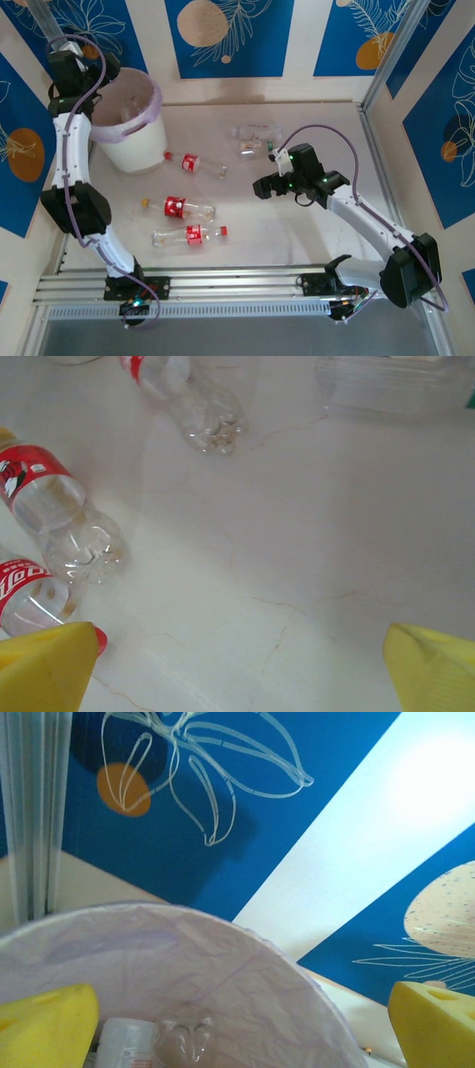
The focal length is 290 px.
Query: If the end effector travels 24 centimeters straight along where it's pointed, does it stop short of the red-labelled bottles near <26, 597>? Write 1 for yes and 0 for no.
Result: 0
Query: What is the lateral distance, with direction, from the gripper tips to the red-labelled bottles near <26, 597>?
Result: 19.5 centimeters left.
